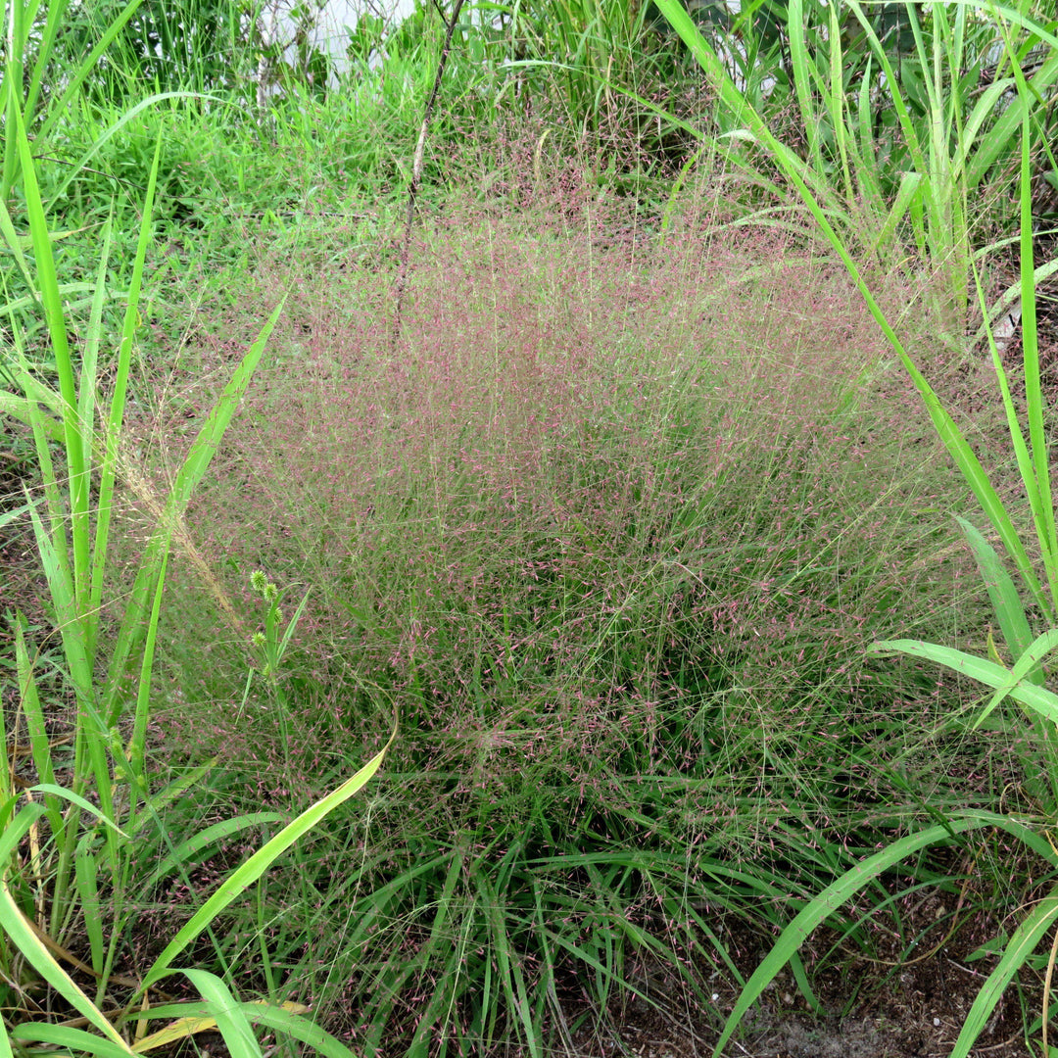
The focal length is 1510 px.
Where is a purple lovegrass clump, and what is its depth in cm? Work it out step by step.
Position in the image: (576, 590)
Edges: (309, 989), (817, 260)
Apparent size = √((817 − 309)² + (989 − 260)²) = 889 px
Real size ≈ 81.8 cm
Depth = focal length × real size / apparent size = 1510 × 81.8 / 889 = 138.9 cm
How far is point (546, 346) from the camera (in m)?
1.510
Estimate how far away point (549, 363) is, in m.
1.481
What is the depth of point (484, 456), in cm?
140.9
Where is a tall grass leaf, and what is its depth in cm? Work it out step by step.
Position in the image: (120, 411)
Edges: (90, 652), (158, 132)
Apparent size = √((158 − 90)² + (652 − 132)²) = 524 px
Real size ≈ 44.4 cm
Depth = focal length × real size / apparent size = 1510 × 44.4 / 524 = 127.9 cm
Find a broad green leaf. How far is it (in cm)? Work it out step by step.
Position in the image: (262, 864)
Edges: (143, 983), (395, 736)
Apparent size = √((395 − 143)² + (983 − 736)²) = 353 px
Real size ≈ 26.7 cm
Depth = focal length × real size / apparent size = 1510 × 26.7 / 353 = 114.2 cm
